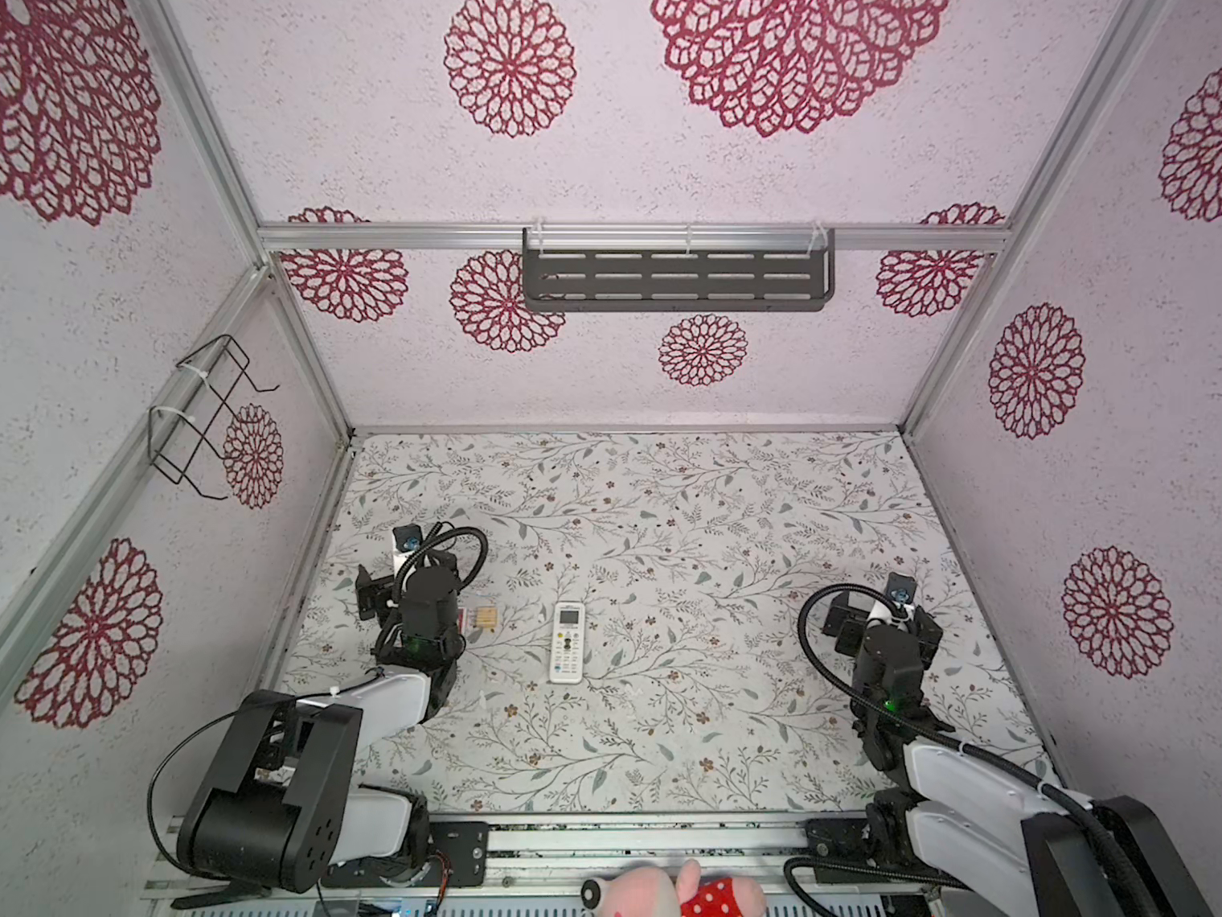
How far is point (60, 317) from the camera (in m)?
0.621
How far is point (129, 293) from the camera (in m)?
0.711
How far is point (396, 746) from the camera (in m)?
0.840
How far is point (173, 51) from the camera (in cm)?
74.7
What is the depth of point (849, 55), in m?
0.780
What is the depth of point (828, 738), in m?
0.845
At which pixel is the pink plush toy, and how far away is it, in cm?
(639, 890), 66.8 cm
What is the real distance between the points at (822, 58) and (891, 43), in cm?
8.8
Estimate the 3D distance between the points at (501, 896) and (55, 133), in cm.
96.9
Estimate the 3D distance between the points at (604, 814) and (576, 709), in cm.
14.1
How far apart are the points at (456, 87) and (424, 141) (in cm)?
9.0
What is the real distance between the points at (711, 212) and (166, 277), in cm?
77.1
